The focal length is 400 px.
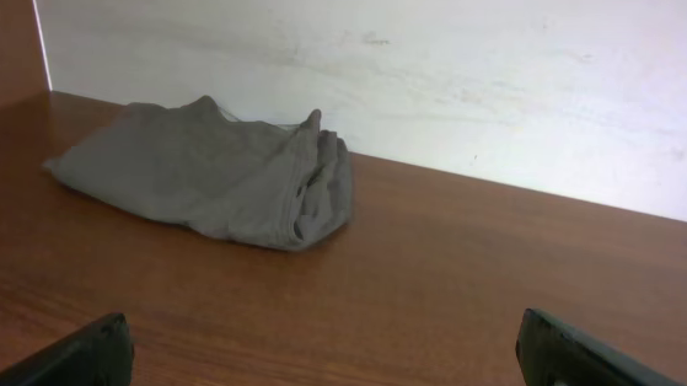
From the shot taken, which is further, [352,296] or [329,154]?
[329,154]

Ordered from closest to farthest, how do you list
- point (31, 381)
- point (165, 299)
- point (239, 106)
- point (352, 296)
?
1. point (31, 381)
2. point (165, 299)
3. point (352, 296)
4. point (239, 106)

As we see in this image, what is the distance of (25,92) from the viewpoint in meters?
0.612

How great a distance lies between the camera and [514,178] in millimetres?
627

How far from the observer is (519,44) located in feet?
1.760

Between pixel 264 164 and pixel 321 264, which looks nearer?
pixel 321 264

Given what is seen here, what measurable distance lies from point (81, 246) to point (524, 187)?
0.592 meters

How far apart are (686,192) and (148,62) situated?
33.05 inches

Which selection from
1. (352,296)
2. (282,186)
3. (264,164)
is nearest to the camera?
(352,296)

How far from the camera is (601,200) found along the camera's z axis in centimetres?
62.5

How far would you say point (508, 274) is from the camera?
430 millimetres

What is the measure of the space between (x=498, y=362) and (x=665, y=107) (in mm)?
459

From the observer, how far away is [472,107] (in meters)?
0.583

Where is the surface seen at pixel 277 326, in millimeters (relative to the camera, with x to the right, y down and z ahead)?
(-53, 105, 314)

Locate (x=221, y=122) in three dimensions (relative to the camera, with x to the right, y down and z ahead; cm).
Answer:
(-18.0, -10.5, 58.3)

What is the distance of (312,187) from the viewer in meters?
0.456

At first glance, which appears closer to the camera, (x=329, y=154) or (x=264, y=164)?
(x=264, y=164)

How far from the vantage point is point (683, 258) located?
523 millimetres

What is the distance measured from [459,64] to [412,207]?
0.213m

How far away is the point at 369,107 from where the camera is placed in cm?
60.3

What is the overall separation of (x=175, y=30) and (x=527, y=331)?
2.094 feet

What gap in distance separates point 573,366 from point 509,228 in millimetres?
468

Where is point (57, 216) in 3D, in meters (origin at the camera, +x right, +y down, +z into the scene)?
(-0.281, 0.023, 0.377)
